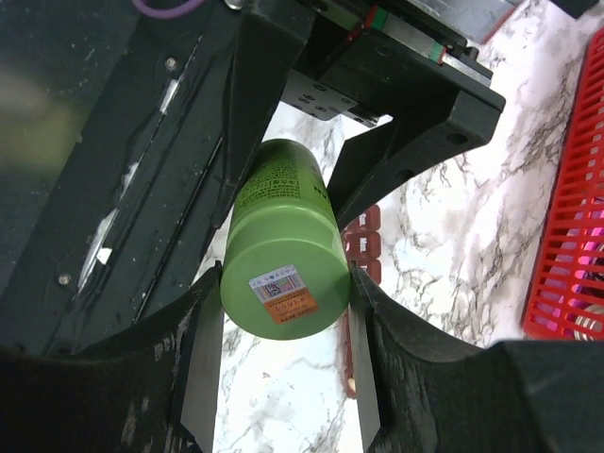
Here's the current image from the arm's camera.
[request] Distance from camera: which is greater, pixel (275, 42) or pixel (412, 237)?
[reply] Pixel (412, 237).
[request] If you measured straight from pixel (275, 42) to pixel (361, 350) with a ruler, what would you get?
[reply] Roughly 0.098 m.
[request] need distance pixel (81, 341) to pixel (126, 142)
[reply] Roughly 0.202 m.
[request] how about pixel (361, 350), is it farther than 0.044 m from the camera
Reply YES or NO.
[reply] YES.
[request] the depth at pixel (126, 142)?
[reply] Roughly 0.370 m.
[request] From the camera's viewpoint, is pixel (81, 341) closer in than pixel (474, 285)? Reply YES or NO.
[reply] YES.
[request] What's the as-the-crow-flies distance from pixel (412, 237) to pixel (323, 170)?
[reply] Roughly 0.125 m.
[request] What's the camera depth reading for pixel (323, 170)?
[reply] Roughly 0.401 m.
